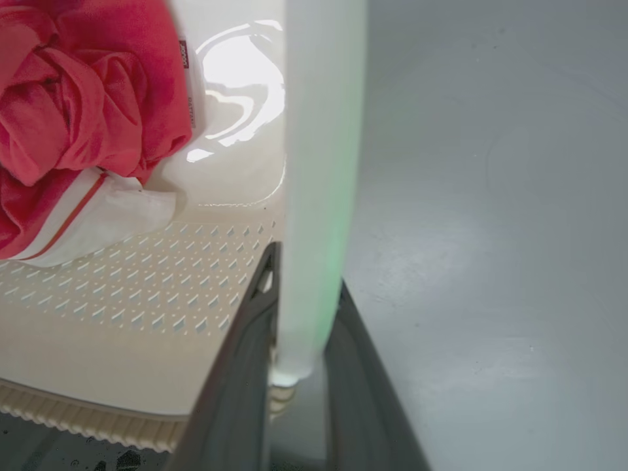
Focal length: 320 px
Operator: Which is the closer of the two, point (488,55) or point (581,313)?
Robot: point (488,55)
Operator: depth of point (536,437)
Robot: 0.322 m
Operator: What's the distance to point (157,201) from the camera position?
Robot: 0.217 m
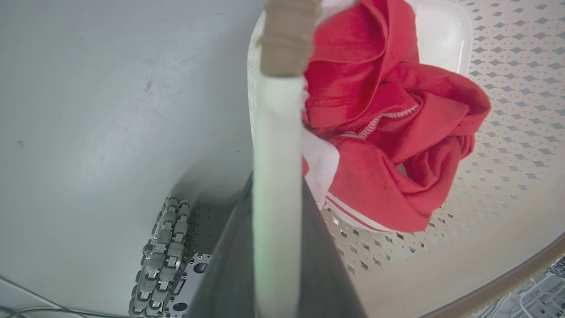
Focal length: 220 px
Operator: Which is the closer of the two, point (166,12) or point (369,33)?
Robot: point (369,33)
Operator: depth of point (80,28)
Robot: 0.296 m
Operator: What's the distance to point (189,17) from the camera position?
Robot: 0.321 m
